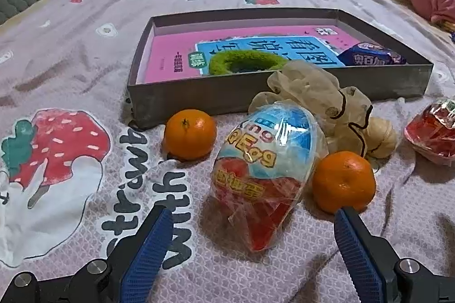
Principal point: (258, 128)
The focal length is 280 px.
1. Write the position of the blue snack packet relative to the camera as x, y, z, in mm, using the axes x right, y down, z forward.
[120, -83, 263]
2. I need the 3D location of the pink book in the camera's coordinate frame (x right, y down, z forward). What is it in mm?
[-105, -102, 321]
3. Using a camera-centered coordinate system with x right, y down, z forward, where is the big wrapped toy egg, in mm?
[4, 16, 128]
